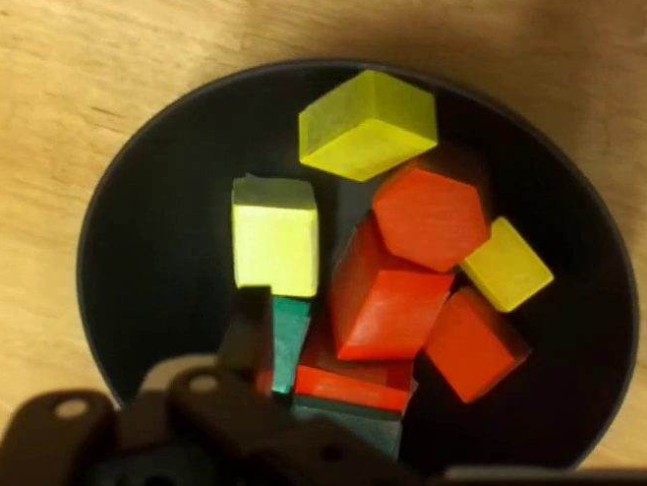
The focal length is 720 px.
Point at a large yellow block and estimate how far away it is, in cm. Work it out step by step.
Position in the image: (273, 202)
Endpoints: (275, 178), (275, 293)
Size in the image = 293 - 178 = 115 px
Physical size ≈ 4.1 cm
Depth = focal length * physical size / size in the image = 720 * 4.1 / 115 = 25.7 cm
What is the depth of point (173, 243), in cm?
25.8
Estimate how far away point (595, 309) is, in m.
0.229
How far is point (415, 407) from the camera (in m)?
0.287
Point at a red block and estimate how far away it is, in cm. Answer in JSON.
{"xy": [386, 293], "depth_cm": 24.1}
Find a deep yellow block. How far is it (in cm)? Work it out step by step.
Position in the image: (369, 126)
Endpoints: (300, 157), (430, 93)
Size in the image = sqrt((430 - 300)^2 + (157 - 93)^2) = 145 px
Physical size ≈ 4.5 cm
Depth = focal length * physical size / size in the image = 720 * 4.5 / 145 = 22.3 cm
